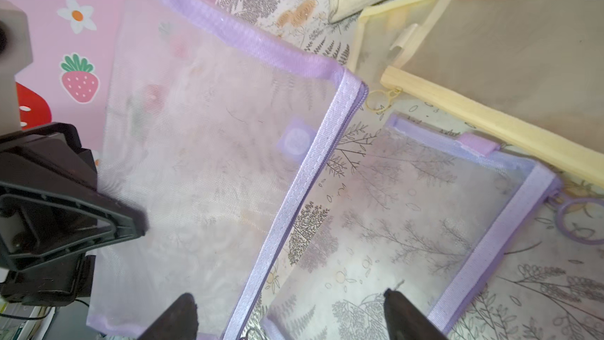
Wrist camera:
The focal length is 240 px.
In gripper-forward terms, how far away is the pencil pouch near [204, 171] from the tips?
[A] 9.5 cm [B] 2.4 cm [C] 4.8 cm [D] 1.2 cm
C
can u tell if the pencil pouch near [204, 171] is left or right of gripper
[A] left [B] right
A
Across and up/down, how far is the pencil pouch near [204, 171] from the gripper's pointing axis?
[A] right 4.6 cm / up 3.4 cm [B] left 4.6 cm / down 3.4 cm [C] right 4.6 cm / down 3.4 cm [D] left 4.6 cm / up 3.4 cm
D
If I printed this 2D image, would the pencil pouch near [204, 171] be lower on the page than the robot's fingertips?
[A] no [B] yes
A
